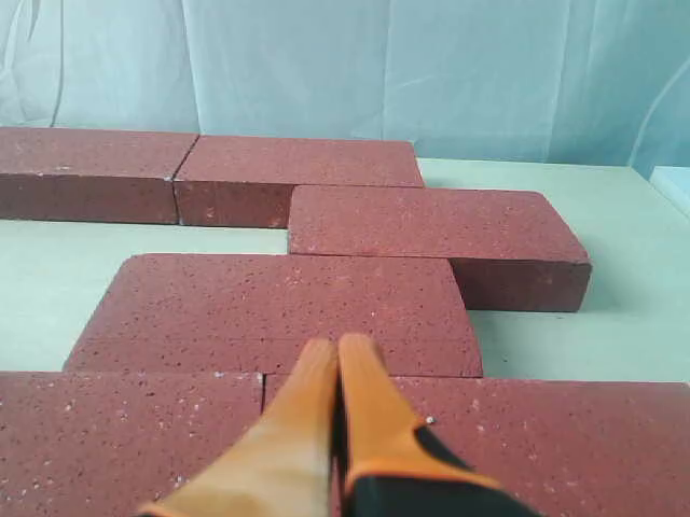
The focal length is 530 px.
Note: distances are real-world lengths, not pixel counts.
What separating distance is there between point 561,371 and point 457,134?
421 millimetres

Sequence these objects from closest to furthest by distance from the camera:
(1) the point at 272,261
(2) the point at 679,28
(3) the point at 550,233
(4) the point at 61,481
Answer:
1. (4) the point at 61,481
2. (1) the point at 272,261
3. (3) the point at 550,233
4. (2) the point at 679,28

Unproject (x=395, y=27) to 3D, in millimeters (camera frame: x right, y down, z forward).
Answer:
(62, -254, 648)

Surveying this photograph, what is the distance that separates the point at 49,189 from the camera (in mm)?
494

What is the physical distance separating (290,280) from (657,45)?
0.57 metres

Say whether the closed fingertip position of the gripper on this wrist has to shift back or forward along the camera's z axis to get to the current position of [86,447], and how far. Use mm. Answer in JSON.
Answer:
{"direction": "forward", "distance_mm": 106}

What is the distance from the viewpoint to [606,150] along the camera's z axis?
0.72m

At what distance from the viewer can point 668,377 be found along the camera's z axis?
14.39 inches

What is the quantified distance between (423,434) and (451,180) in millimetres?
560

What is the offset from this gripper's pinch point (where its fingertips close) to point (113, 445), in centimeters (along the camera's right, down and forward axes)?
(-9.7, 5.7, 10.7)

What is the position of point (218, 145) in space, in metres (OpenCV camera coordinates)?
(-0.131, -0.095, 0.555)

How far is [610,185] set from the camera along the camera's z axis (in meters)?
0.62

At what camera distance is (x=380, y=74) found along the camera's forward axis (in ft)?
2.23

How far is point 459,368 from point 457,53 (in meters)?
0.48

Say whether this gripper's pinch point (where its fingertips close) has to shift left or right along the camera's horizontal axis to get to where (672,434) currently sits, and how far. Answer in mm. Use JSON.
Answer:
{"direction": "right", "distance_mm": 150}

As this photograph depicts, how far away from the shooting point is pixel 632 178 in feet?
2.11

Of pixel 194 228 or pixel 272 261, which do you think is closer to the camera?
pixel 272 261

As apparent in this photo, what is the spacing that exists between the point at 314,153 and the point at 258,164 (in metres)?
0.06

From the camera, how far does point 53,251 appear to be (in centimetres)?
46.6

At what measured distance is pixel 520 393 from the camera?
0.26m

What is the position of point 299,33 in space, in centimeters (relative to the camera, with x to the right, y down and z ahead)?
(-5.5, -24.9, 65.5)

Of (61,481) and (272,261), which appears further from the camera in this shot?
(272,261)

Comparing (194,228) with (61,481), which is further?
(194,228)

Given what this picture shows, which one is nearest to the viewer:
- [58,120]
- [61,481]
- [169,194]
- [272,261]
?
[61,481]

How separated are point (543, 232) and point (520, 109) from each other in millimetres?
322

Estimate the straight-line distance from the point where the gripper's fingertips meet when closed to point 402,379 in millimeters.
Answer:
158

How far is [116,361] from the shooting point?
11.61 inches
